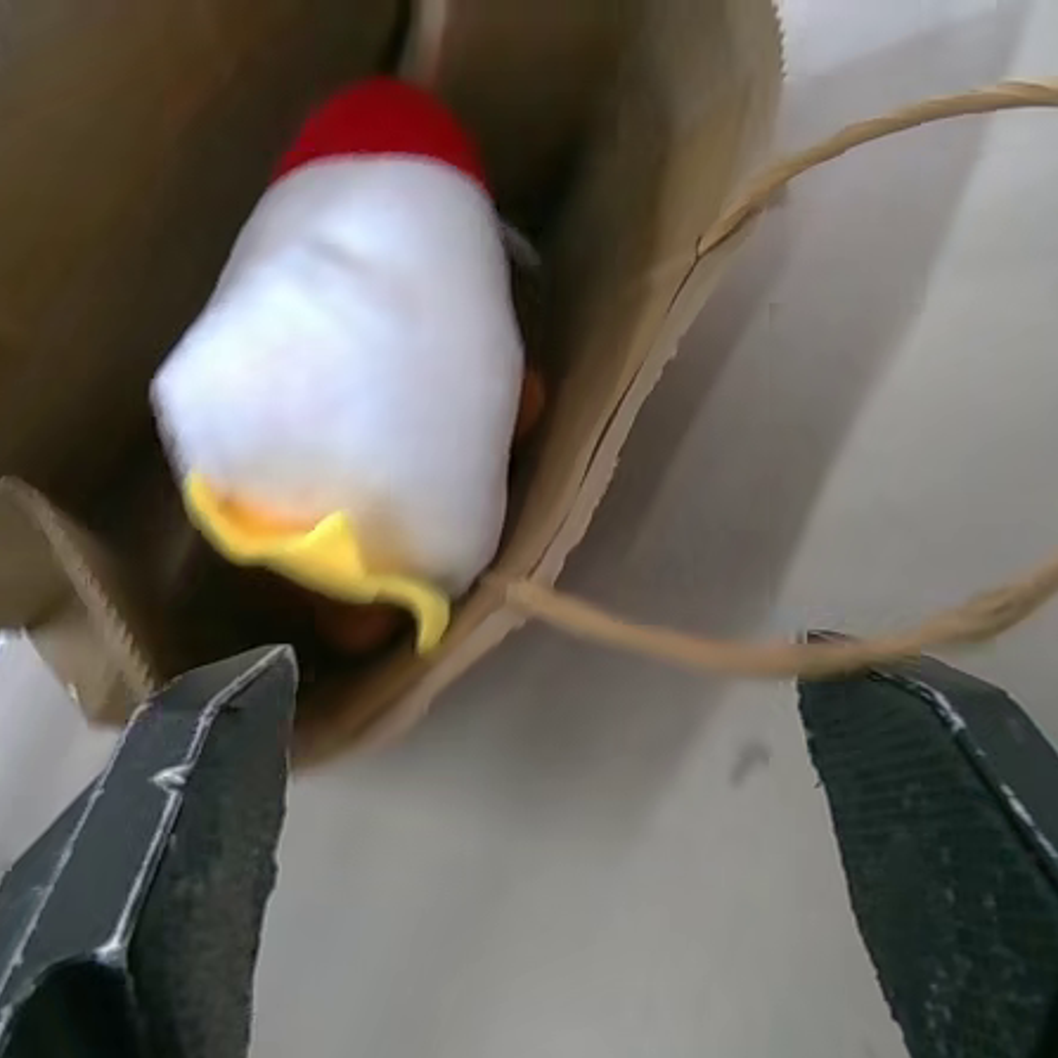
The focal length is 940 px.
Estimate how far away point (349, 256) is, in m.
0.17
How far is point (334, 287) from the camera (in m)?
0.17
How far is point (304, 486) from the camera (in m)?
0.16
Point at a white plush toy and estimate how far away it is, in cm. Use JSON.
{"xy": [337, 401], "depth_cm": 16.3}
